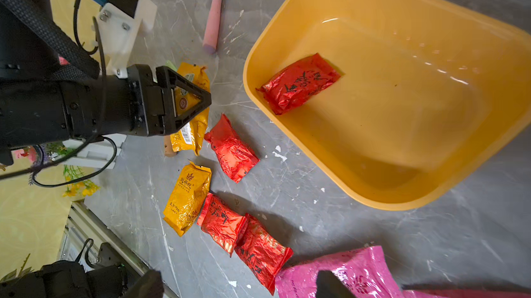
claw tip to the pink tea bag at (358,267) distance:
17.2 cm
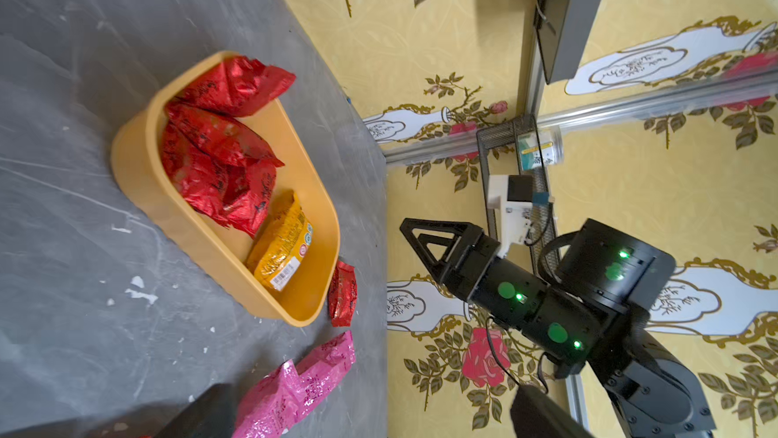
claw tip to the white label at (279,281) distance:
27.5 cm
